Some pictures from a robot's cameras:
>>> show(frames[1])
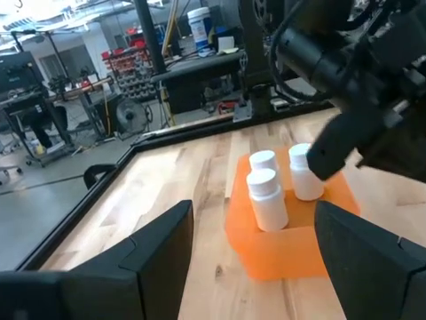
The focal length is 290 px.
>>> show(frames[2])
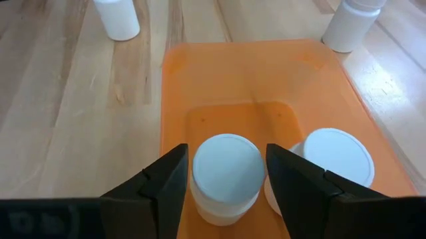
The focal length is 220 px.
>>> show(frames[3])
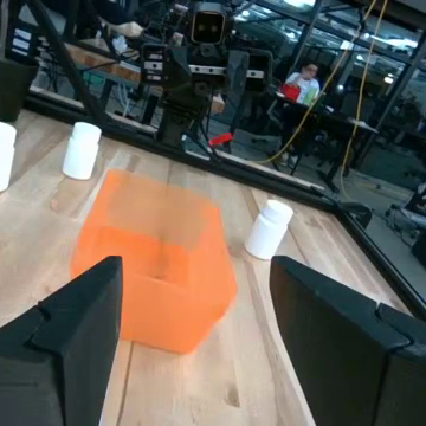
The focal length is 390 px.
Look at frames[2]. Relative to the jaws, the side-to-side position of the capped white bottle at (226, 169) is 0.003 m left.
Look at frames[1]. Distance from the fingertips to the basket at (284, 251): 0.182 m.
